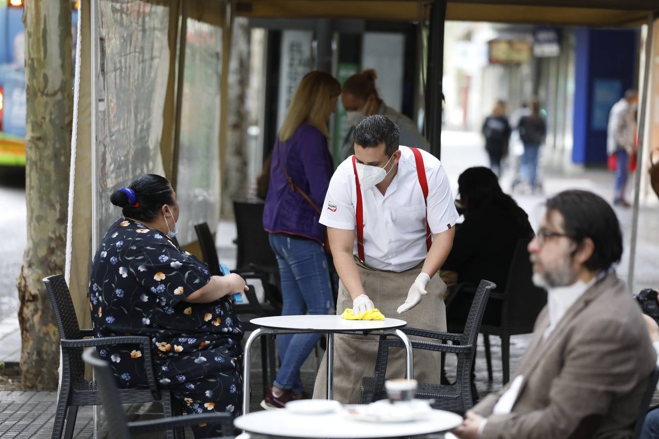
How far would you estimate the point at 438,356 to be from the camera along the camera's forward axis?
30.9 feet

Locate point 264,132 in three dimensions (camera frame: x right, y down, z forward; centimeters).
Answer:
(-83, -111, 2536)

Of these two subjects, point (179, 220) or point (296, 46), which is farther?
point (296, 46)

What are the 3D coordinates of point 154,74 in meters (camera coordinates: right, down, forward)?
(-1.10, -0.91, 12.41)

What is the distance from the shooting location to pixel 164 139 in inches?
523

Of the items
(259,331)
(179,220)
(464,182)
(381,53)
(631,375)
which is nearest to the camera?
(631,375)

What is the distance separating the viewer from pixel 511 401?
581 cm

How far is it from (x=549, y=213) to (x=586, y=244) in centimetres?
17

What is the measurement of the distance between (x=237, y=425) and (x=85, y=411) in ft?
19.5

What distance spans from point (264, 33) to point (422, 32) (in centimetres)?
1130

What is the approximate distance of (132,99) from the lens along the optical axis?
1130cm

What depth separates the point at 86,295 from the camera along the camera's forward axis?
10234 millimetres

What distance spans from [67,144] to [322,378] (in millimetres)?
3249

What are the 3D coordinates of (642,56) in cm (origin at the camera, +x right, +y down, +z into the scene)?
(284, -148, 1791)

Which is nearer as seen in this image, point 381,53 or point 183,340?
point 183,340

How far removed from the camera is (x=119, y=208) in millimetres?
11047

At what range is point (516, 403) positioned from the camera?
5812 mm

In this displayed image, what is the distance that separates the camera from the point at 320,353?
1384cm

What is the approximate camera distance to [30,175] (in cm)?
1175

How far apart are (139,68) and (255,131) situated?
27.7 m

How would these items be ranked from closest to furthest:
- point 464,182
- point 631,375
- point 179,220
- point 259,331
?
point 631,375
point 259,331
point 464,182
point 179,220

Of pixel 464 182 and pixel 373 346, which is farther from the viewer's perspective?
pixel 464 182

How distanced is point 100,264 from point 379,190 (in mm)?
1443
